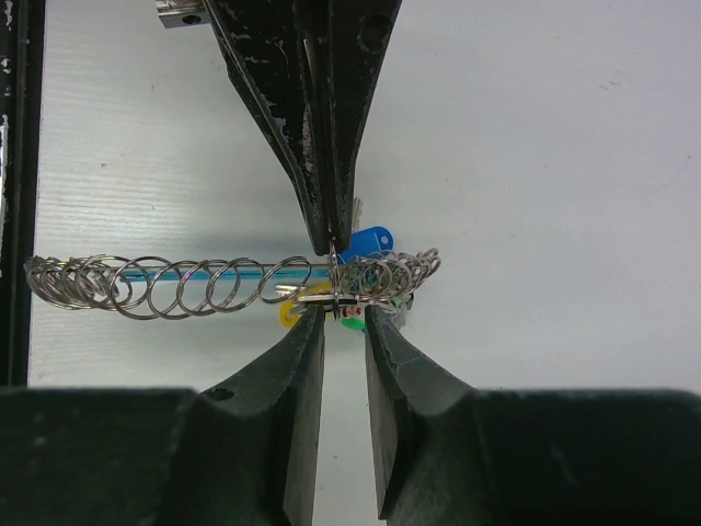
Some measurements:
From where this photo was taken, how far away is the spot at [158, 426] in cm? No need to be exact.
About 3 centimetres.
Verify: the spot at [94, 367] has smaller depth from the camera than the spot at [347, 203].
No.
So which is further, the spot at [11, 320] or the spot at [663, 133]?
The spot at [663, 133].
Which is more close to camera, the spot at [50, 362] or the spot at [336, 380]?
The spot at [50, 362].
What's the spatial distance between the spot at [50, 362] and the spot at [336, 380] in cm? No need to be exact.
About 16 centimetres.
How far is the spot at [347, 203] away from the spot at [94, 367] in cm? No need to be exact.
About 19 centimetres.
